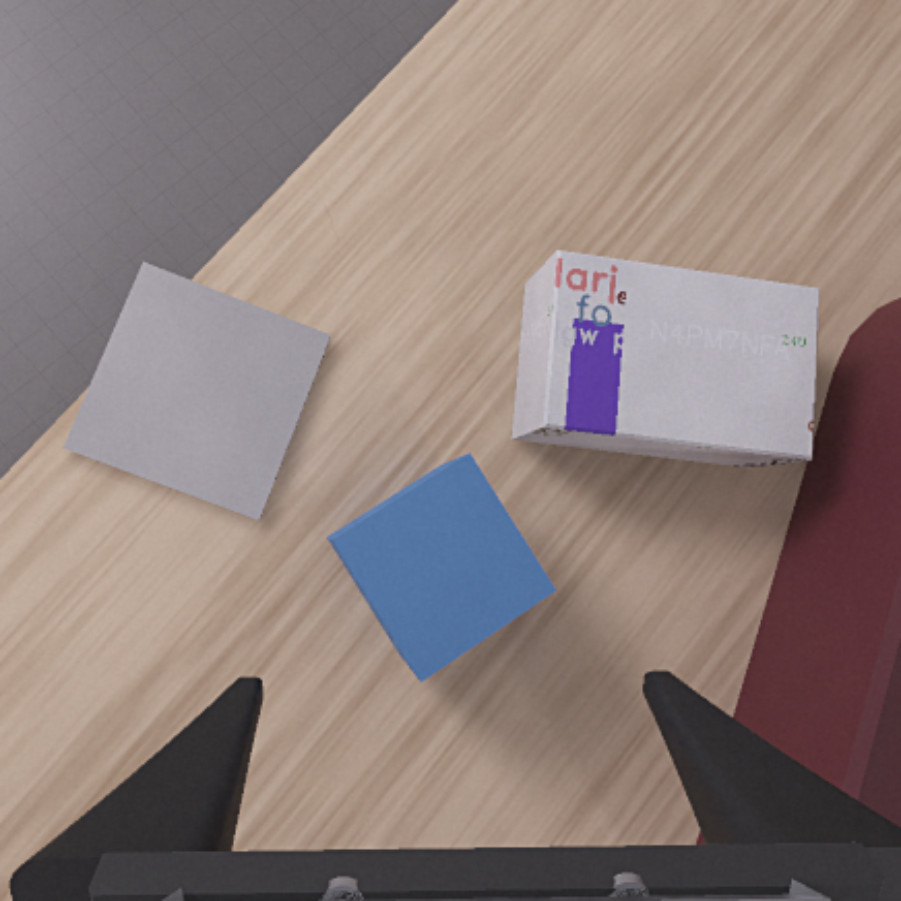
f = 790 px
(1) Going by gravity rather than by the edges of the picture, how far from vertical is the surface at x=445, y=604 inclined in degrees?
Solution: 90
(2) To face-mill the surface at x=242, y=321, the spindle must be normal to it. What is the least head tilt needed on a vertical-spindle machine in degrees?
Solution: 0
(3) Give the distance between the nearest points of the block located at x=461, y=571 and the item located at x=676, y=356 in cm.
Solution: 2.0
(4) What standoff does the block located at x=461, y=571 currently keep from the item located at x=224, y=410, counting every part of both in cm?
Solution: 1.8
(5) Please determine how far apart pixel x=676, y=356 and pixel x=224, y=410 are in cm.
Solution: 11.2
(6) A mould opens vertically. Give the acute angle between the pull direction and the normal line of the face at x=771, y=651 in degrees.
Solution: 90
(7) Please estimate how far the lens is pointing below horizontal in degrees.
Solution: 78
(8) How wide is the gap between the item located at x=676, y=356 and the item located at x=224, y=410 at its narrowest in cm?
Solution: 5.1
